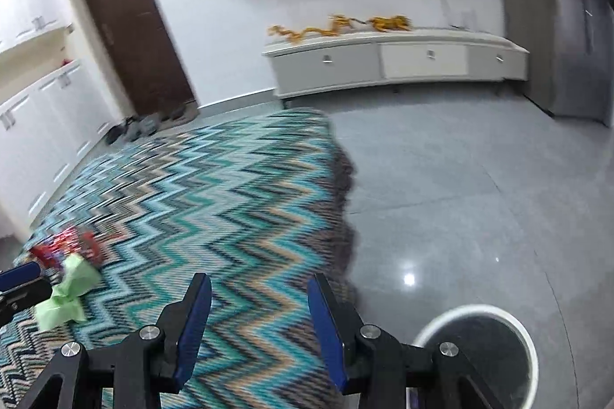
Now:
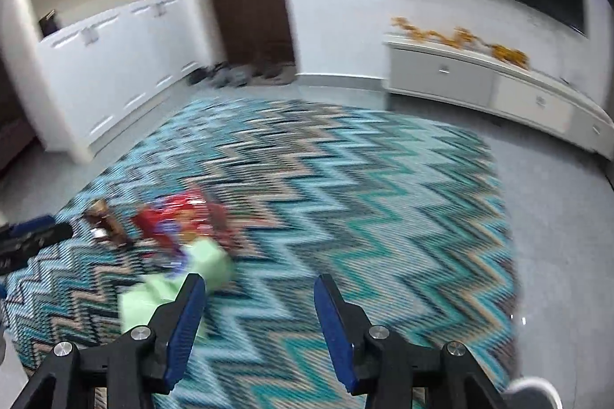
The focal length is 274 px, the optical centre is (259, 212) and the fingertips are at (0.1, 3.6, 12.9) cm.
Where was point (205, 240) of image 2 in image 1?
[72, 255]
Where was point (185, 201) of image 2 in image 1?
[65, 235]
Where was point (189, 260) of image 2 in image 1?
[66, 269]
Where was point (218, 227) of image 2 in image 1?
[89, 247]
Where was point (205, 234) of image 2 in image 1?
[77, 252]
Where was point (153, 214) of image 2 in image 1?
[47, 249]
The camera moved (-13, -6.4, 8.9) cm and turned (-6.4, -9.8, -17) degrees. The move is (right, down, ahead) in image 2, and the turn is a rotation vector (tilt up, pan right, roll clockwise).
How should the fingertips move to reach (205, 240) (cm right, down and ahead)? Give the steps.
In image 1: (72, 255)
Lens distortion: too large to triangulate
Depth: about 21.4 cm
Right of the camera = (x - centre x) * depth / focal length = (205 - 259) * 21.4 / 274 = -4.2 cm
Down from the camera = (y - centre y) * depth / focal length = (240 - 212) * 21.4 / 274 = 2.2 cm
Offset = (right, down, depth) - fingertips = (-4.2, 2.2, 21.4) - (0.1, 3.6, 12.9) = (-4.3, -1.4, 8.5) cm
If I closed now, would that point be between the fingertips? no
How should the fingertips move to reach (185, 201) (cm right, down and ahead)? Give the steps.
In image 1: (65, 235)
Lens distortion: too large to triangulate
Depth: about 23.9 cm
Right of the camera: about -6.7 cm
Down from the camera: about -1.0 cm
Offset = (right, down, depth) - fingertips = (-6.7, -1.0, 23.9) - (0.1, 3.6, 12.9) = (-6.8, -4.6, 11.0) cm
If I closed now, would that point be between the fingertips? no
